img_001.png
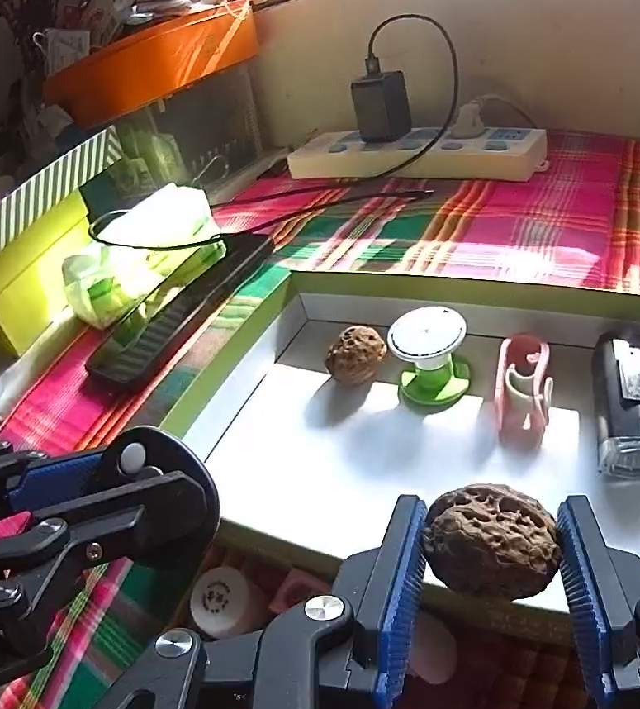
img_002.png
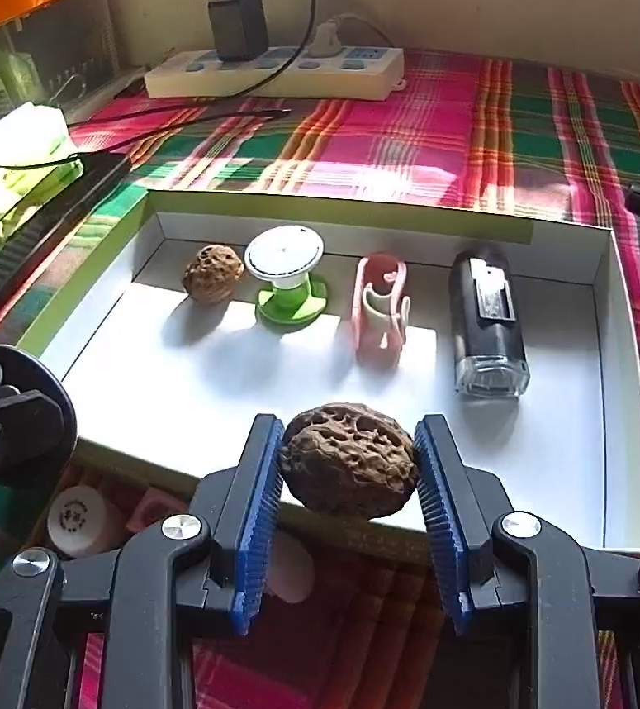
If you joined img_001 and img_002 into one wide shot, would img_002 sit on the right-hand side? Yes.
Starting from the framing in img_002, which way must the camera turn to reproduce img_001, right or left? Left.
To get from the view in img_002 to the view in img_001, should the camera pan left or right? Left.
